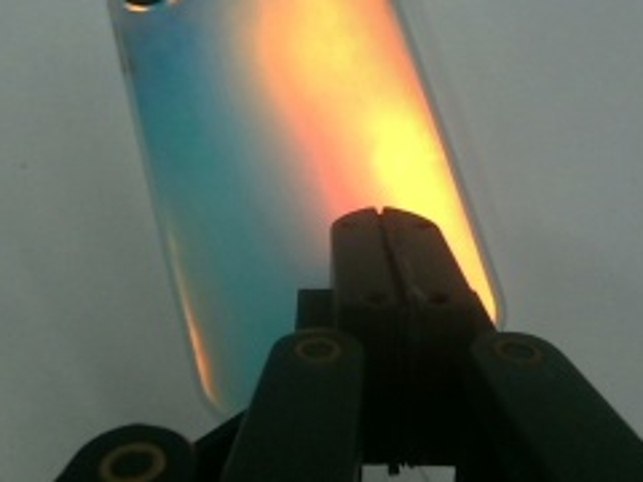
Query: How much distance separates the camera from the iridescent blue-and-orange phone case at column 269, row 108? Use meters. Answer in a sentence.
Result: The camera is 0.155 m from the iridescent blue-and-orange phone case at column 269, row 108.
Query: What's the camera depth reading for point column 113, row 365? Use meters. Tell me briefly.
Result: Roughly 0.149 m from the viewpoint.
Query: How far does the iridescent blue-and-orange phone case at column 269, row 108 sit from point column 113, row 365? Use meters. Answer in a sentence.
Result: The distance is about 0.078 m.
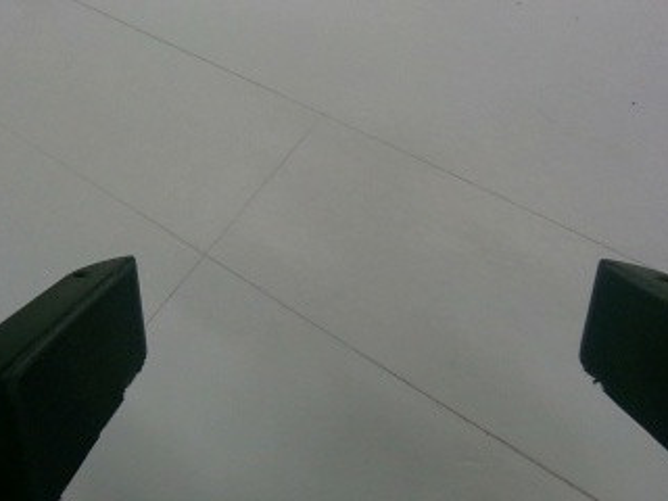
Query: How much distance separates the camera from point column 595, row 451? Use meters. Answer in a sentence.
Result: The camera is 0.159 m from point column 595, row 451.
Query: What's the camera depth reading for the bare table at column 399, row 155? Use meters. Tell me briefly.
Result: Roughly 0.216 m from the viewpoint.
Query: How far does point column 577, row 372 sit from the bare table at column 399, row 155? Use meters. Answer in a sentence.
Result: The distance is about 0.117 m.
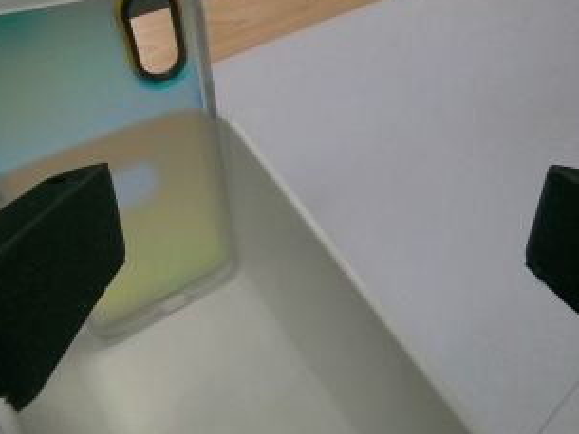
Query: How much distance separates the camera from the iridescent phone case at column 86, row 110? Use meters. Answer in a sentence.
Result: The camera is 0.126 m from the iridescent phone case at column 86, row 110.
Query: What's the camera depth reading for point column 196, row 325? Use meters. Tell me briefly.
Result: Roughly 0.204 m from the viewpoint.
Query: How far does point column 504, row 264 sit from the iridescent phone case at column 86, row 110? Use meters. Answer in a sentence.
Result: The distance is about 0.234 m.
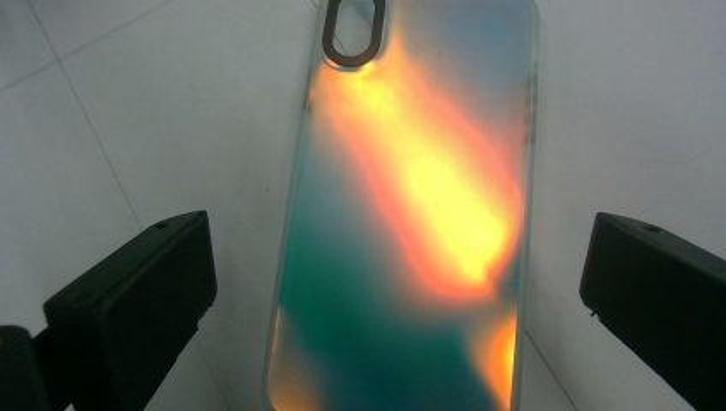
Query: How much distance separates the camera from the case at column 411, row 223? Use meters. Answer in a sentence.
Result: The camera is 0.121 m from the case at column 411, row 223.
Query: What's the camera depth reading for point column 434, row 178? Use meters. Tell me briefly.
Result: Roughly 0.123 m from the viewpoint.
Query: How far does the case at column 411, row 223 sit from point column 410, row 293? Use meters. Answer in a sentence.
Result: The distance is about 0.022 m.
